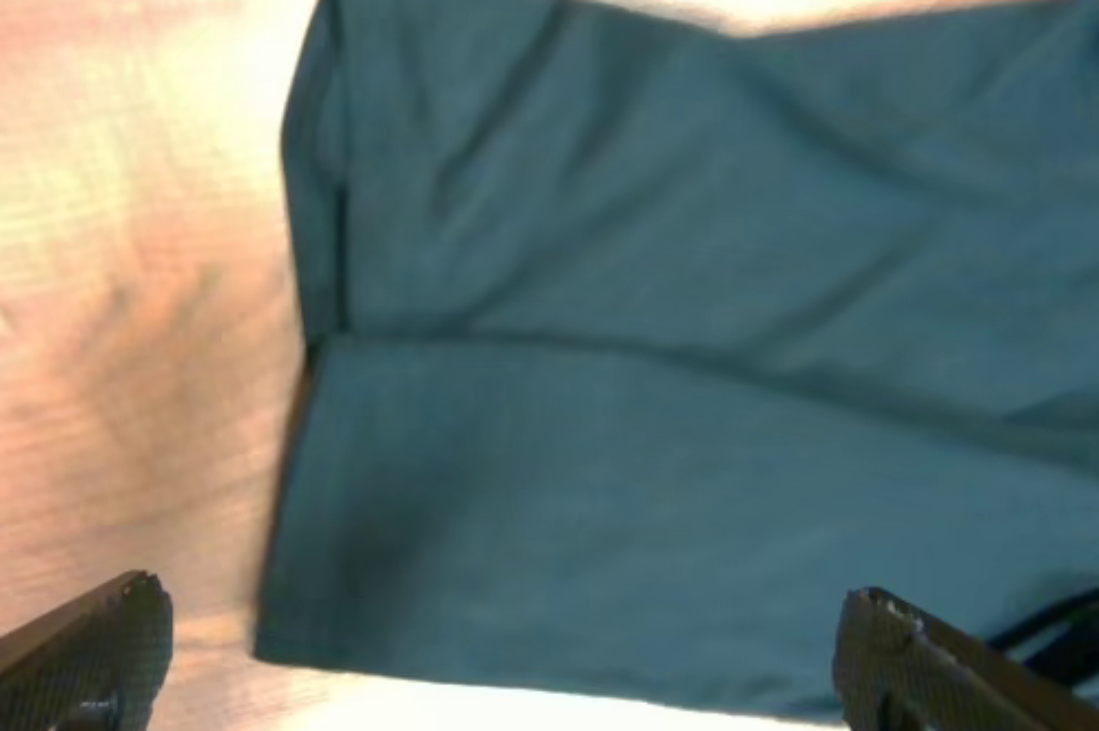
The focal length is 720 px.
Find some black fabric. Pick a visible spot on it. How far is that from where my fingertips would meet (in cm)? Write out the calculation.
Where the fingertips would meet: pixel (501, 613), depth ≈ 9.5 cm
Black fabric: pixel (758, 322), depth ≈ 28.6 cm
Forward = object depth - fingertip depth = 28.6 - 9.5 = 19.1 cm
Right of the fingertips ≈ 10.0 cm
Down from the fingertips ≈ -4.8 cm
Total distance = √(forward² + right² + down²) = √(19.1² + 10.0² + (-4.8)²) = 22.1 cm
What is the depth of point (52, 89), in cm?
23.2
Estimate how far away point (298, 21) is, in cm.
24.3
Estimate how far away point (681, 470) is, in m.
0.286
